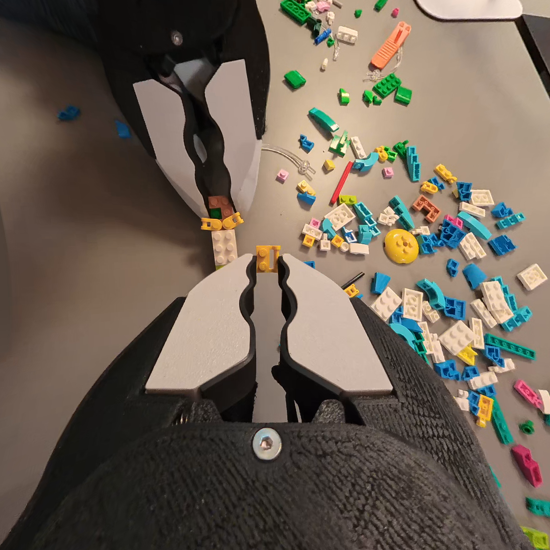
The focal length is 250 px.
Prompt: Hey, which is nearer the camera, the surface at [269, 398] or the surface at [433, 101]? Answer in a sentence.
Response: Weighing the surface at [269, 398] against the surface at [433, 101] for camera distance, the nearer is the surface at [269, 398].

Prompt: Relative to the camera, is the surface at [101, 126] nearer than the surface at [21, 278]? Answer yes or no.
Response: No.

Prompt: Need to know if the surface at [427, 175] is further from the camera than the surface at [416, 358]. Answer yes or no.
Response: Yes.

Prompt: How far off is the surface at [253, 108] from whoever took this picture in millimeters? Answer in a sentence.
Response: From the lens, the surface at [253, 108] is about 145 millimetres away.

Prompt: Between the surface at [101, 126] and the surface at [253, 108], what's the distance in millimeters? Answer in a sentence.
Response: The surface at [101, 126] and the surface at [253, 108] are 140 millimetres apart.

